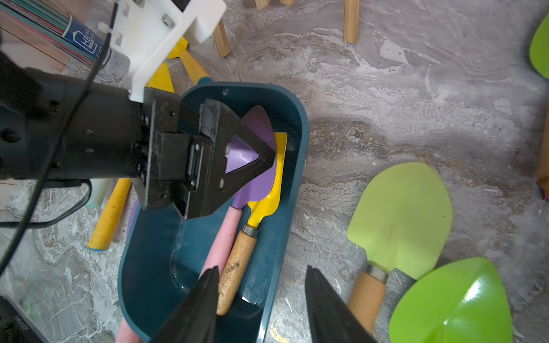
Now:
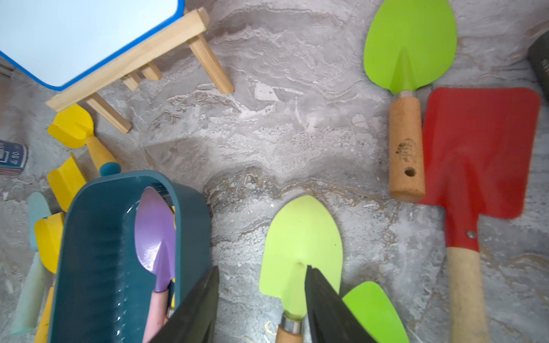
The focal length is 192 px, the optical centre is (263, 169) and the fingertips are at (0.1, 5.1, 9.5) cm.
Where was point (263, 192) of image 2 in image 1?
[366, 149]
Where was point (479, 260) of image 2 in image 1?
out of view
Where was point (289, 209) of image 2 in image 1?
[396, 171]
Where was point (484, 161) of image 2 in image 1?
out of view
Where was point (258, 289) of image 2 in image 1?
[340, 236]
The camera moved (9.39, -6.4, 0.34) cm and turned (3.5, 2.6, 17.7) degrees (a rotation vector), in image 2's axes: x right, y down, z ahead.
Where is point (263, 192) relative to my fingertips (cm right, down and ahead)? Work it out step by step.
In image 1: (366, 149)
Lens distortion: small
Without the rotation = (366, 149) rotated by (-3.5, -2.6, -17.7) degrees = (346, 133)
Shift in x = 346 - 263 = 83 px
Pixels from centre = 346 - 263 = 83 px
Depth = (focal length * move right - pixels from centre * move ahead) / shift = (192 * 9.39 - 83 * 0.34) / 83 = (1802.88 - 28.22) / 83 = 1774.66 / 83 = 21.4 cm
Right of the camera = (x - centre x) * depth / focal length = (263 - 263) * 21.4 / 192 = 0.0 cm
Down from the camera = (y - centre y) * depth / focal length = (192 - 169) * 21.4 / 192 = 2.6 cm
From the fingertips = (right, down, depth) - fingertips = (0.0, 2.6, 21.4) - (0.1, 5.1, 9.5) = (-0.1, -2.5, 11.9) cm
Is that point where the fingertips would close? no
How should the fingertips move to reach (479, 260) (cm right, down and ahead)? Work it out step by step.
In image 1: out of view, so can't triangulate
Estimated depth ~ 13.3 cm
Right of the camera ~ 15.0 cm
Down from the camera ~ 5.9 cm
From the fingertips = (right, down, depth) - fingertips = (15.0, 5.9, 13.3) - (0.1, 5.1, 9.5) = (14.9, 0.8, 3.8) cm
Is that point where the fingertips would close? no
